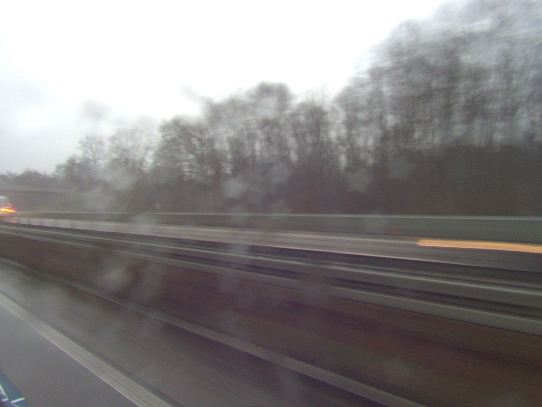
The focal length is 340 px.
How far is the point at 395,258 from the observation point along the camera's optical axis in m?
3.75

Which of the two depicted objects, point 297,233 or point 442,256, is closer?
point 442,256

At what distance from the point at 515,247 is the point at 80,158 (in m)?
4.35

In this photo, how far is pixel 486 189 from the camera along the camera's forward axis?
2.82 meters

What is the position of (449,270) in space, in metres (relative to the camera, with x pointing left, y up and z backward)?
(-1.83, -0.67, -3.55)

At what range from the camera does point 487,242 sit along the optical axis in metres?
2.97

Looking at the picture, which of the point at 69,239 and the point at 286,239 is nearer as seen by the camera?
the point at 286,239

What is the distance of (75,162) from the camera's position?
3.81 meters

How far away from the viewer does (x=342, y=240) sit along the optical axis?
12.2 feet

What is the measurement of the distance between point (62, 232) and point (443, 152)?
32454 millimetres

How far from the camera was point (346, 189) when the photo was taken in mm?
3594

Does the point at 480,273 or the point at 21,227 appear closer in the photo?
the point at 480,273

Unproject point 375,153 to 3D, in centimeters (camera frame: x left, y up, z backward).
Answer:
(-1121, 520, -3678)

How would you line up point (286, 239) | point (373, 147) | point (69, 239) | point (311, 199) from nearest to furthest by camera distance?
point (311, 199) < point (286, 239) < point (69, 239) < point (373, 147)

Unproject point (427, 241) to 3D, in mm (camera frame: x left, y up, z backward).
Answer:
(-1447, -341, -3186)

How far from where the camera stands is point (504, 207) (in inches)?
113

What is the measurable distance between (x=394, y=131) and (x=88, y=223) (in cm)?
3341

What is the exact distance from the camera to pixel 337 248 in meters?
3.77

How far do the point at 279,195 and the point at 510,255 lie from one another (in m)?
2.40

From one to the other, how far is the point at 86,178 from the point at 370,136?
35450 millimetres

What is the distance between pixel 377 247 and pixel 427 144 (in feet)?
126

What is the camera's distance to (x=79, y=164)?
3.48m

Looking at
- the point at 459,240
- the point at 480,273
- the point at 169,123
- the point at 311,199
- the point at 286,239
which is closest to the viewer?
the point at 169,123
